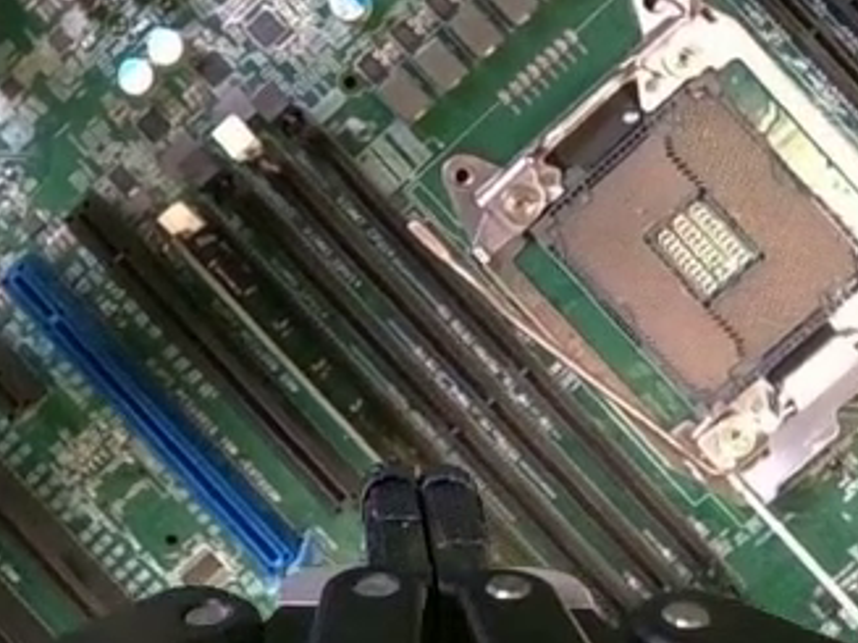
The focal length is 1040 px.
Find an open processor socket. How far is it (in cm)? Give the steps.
Position in the image: (707, 227)
Edge pixels: (580, 106), (847, 403)
Apparent size = √((847 − 580)² + (403 − 106)²) = 399 px
Real size ≈ 8.4 cm
Distance = focal length × real size / apparent size = 1040 × 8.4 / 399 = 21.9 cm
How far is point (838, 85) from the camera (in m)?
0.222
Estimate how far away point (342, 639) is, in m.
0.096
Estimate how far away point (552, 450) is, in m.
0.231
